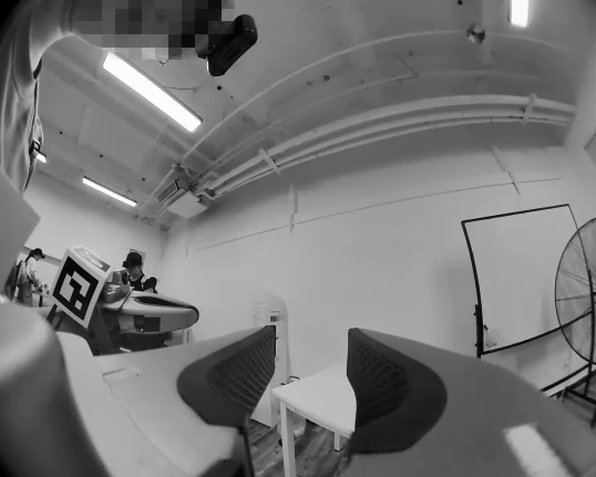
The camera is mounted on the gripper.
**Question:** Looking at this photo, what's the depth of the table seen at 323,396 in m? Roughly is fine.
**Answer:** 0.6

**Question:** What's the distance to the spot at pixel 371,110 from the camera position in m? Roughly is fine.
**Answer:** 1.2

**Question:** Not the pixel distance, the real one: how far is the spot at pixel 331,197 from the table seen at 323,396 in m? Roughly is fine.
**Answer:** 1.7

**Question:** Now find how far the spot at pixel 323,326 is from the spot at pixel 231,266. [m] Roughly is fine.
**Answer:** 1.6

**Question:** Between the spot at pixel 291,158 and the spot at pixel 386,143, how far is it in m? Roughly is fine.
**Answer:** 1.1

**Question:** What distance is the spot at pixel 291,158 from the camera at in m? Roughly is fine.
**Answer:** 1.8

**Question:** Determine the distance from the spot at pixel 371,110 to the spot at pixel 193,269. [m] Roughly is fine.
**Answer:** 3.6

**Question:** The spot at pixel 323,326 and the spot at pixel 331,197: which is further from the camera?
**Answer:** spot at pixel 331,197

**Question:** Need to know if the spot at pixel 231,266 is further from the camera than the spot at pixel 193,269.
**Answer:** No

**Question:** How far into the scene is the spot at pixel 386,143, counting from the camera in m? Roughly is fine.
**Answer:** 1.7

